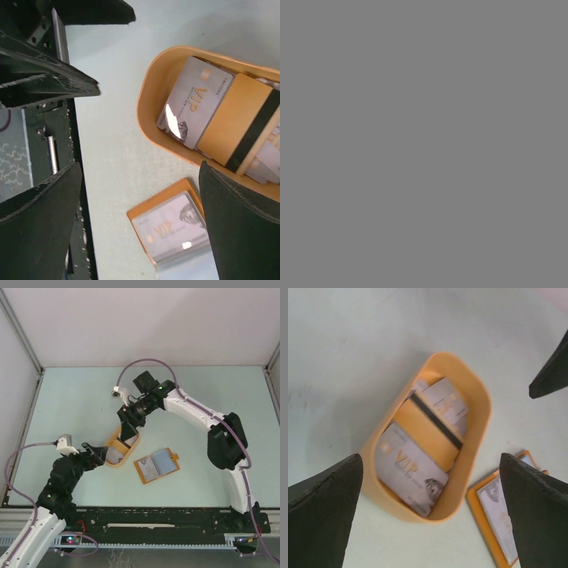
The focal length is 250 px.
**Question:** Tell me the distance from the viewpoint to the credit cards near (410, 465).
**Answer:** Depth: 0.250 m.

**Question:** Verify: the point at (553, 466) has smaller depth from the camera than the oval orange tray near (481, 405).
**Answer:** No

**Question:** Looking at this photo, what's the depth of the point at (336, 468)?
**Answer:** It's 0.116 m away.

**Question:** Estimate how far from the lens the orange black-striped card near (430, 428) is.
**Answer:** The depth is 0.280 m.

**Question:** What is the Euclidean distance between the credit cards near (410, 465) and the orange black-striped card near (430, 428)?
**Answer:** Looks like 0.052 m.

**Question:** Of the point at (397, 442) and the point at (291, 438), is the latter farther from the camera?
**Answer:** No

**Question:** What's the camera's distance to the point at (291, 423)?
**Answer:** Looks like 0.213 m.

